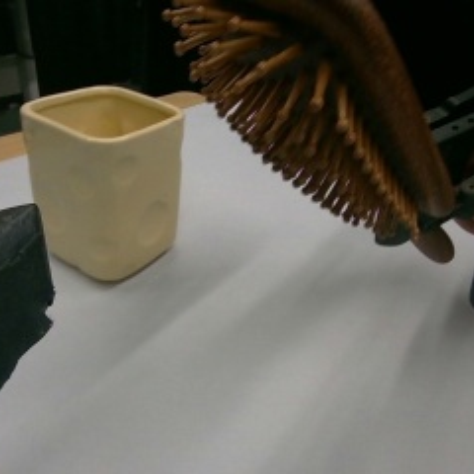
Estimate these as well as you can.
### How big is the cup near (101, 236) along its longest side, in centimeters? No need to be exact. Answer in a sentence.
The span of the cup near (101, 236) along its longest direction is 14 centimeters.

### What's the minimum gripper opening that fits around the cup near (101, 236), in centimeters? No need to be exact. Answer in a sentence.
To fit around the cup near (101, 236), the fingers should spread 9 centimeters.

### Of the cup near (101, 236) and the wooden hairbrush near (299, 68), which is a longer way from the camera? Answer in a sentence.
Between the cup near (101, 236) and the wooden hairbrush near (299, 68), the one lying at greater depth is the cup.

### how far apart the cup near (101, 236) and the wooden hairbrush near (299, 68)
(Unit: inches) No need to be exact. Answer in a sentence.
Between the cup near (101, 236) and the wooden hairbrush near (299, 68), the distance is 7 inches.

